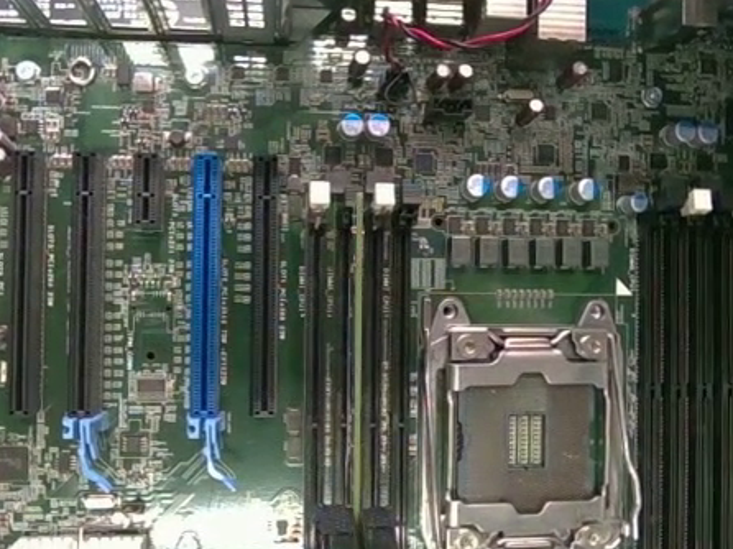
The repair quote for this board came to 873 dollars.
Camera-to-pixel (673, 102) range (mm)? 258mm
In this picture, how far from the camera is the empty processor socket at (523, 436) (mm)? 241mm
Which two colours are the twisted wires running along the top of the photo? The twisted wires are red and black.
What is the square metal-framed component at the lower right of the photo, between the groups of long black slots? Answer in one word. Socket
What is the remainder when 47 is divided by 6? It is 5
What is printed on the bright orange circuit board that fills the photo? The circuit board is green, not orange.
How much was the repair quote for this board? The repair quote was 873 dollars.
